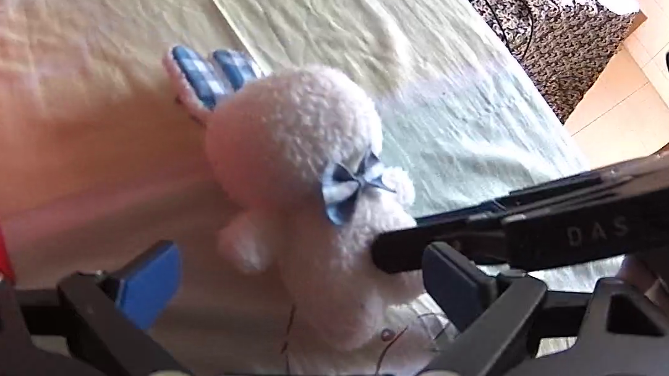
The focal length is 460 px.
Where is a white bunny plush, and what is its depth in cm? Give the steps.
Position in the image: (294, 140)
Endpoints: (273, 74), (354, 349)
Apparent size = √((354 - 273)² + (349 - 74)²) = 287 px
True size ≈ 12.2 cm
Depth = focal length · true size / apparent size = 460 · 12.2 / 287 = 19.6 cm
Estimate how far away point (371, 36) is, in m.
0.32
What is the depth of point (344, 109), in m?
0.18
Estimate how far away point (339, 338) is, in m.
0.18
